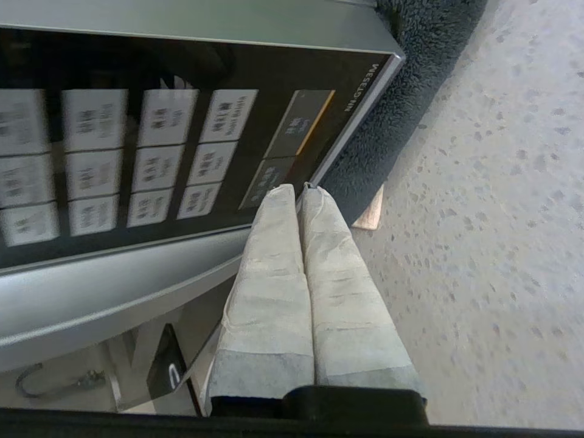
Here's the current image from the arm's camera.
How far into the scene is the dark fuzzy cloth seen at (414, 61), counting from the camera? The dark fuzzy cloth seen at (414, 61) sits about 149 mm away.
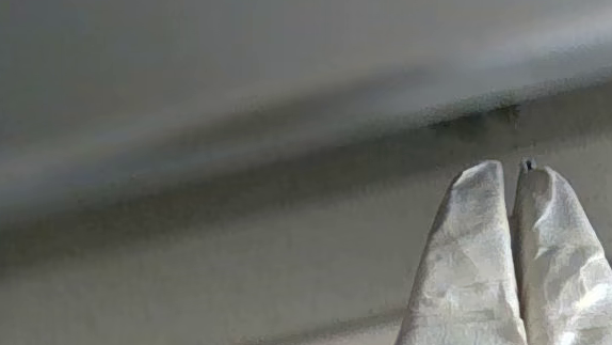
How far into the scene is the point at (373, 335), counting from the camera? The point at (373, 335) sits about 356 mm away.
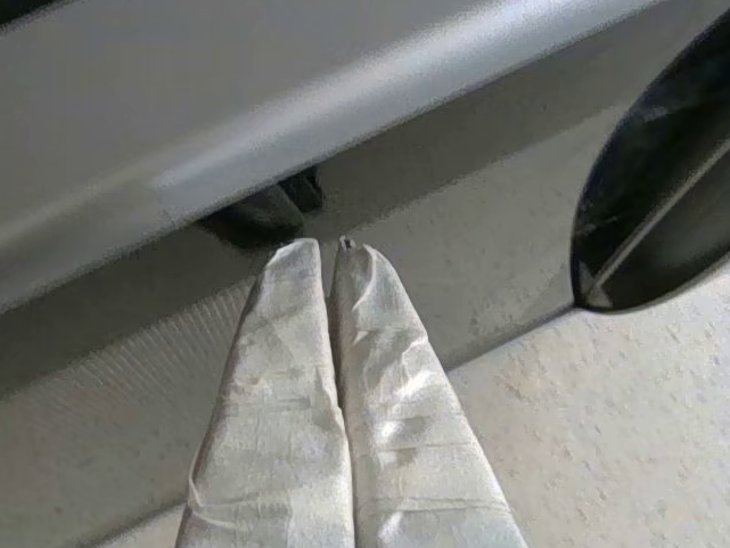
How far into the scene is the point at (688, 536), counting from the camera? The point at (688, 536) sits about 344 mm away.
